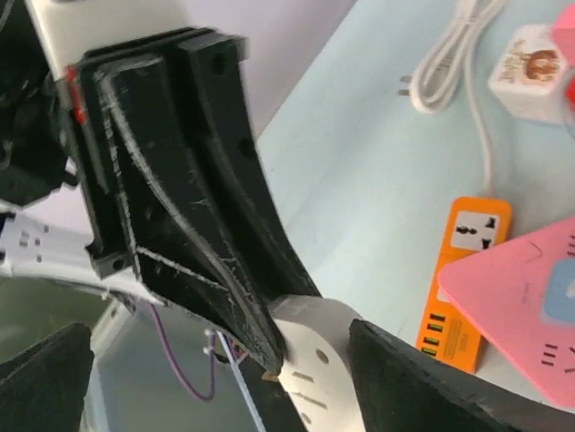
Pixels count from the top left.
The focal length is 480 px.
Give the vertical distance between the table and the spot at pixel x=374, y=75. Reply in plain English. It's 0.0 cm up.
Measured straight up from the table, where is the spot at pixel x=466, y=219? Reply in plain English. Its height is 3.8 cm.
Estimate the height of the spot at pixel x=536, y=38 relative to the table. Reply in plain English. Its height is 8.6 cm.
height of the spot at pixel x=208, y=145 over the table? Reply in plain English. Its height is 35.0 cm.
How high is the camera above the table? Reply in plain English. It's 43.8 cm up.
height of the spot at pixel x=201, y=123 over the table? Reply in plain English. Its height is 35.6 cm.
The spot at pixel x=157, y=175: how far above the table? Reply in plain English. It's 36.7 cm up.
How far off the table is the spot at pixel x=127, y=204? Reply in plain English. Its height is 36.4 cm.
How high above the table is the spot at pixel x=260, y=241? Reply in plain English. Its height is 32.4 cm.
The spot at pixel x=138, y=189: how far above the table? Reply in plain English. Its height is 36.3 cm.
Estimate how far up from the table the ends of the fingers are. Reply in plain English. I'd estimate 34.8 cm.
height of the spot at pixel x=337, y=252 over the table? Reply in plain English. It's 0.0 cm up.
